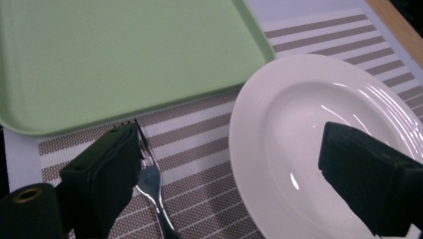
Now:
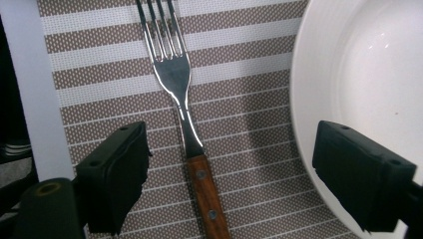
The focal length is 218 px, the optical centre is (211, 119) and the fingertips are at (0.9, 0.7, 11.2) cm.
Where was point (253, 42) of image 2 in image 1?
[204, 144]
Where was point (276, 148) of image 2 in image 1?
[240, 224]
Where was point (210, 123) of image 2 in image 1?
[182, 214]
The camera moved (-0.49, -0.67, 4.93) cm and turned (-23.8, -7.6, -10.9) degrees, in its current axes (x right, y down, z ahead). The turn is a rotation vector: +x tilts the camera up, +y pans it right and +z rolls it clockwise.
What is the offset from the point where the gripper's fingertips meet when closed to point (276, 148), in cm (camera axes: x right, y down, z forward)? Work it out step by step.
Same point in image 1: (240, 224)
Lens distortion: small
Without the rotation = (240, 224) rotated by (23.8, 7.6, 10.9) degrees = (255, 134)
Disparity in x = 255 - 276 = -21 px
Pixels from centre = 255 - 211 = 44 px
Depth = (focal length × move right - pixels from centre × move ahead) / disparity = (218 × (-0.49) - 44 × 4.93) / (-21) = (-106.82 - 216.92) / (-21) = -323.74 / (-21) = 15.4 cm
Right of the camera = (x - centre x) × depth / focal length = (276 - 211) × 15.4 / 218 = 4.6 cm
Down from the camera = (y - centre y) × depth / focal length = (148 - 119) × 15.4 / 218 = 2.0 cm
From the fingertips = (right, down, depth) - fingertips = (4.6, 2.0, 15.4) - (0.9, 0.7, 11.2) = (3.7, 1.3, 4.2) cm
Between the fingers? no
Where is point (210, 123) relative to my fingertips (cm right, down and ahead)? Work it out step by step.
Same point in image 1: (182, 214)
Lens distortion: small
Without the rotation = (182, 214) rotated by (23.8, 7.6, 10.9) degrees = (205, 114)
Disparity in y = 114 - 123 = -9 px, too small to triangulate
Estimated depth ≈ 14.8 cm
Right of the camera = (x - centre x) × depth / focal length = (210 - 211) × 14.8 / 218 = -0.1 cm
Down from the camera = (y - centre y) × depth / focal length = (123 - 119) × 14.8 / 218 = 0.3 cm
From the fingertips = (right, down, depth) - fingertips = (-0.1, 0.3, 14.8) - (0.9, 0.7, 11.2) = (-1.0, -0.4, 3.6) cm
Between the fingers? no
